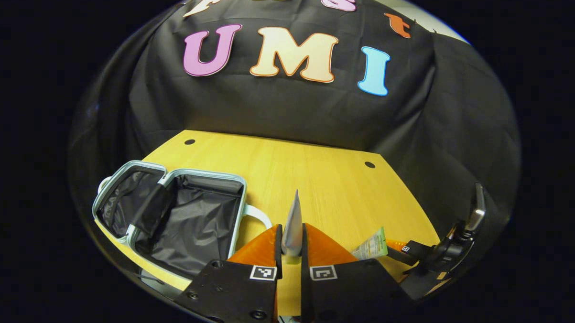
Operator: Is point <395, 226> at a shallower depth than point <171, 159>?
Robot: yes
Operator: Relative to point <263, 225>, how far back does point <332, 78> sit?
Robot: around 22.4 cm
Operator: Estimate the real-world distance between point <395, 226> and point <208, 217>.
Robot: around 51.9 cm
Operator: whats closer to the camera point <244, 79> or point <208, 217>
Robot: point <208, 217>
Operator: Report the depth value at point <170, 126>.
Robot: around 64.7 cm
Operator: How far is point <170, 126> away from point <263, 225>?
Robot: around 78.0 cm
